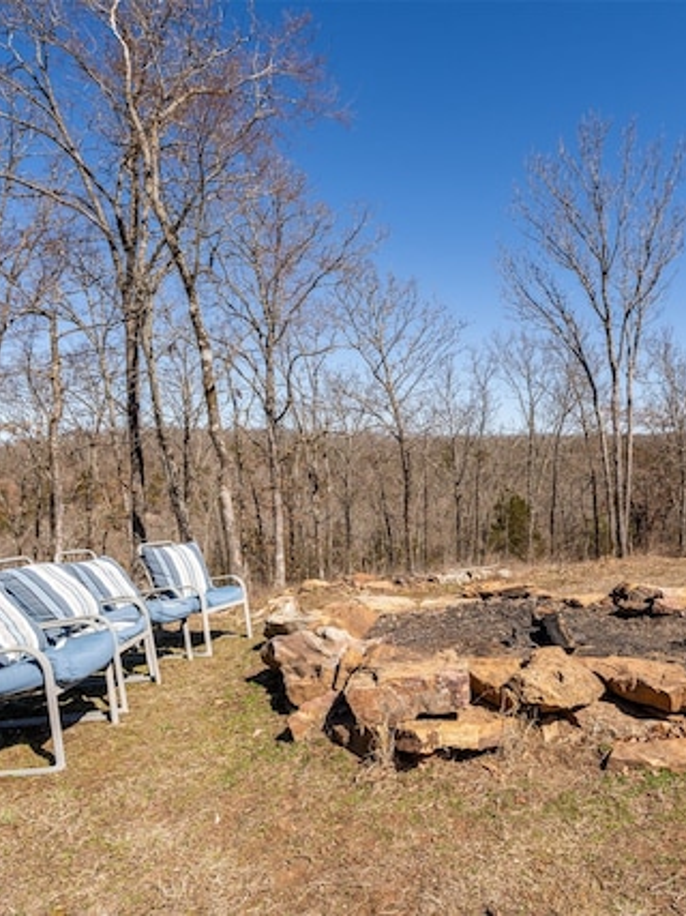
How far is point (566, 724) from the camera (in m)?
2.79
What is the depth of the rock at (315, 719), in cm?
308.4
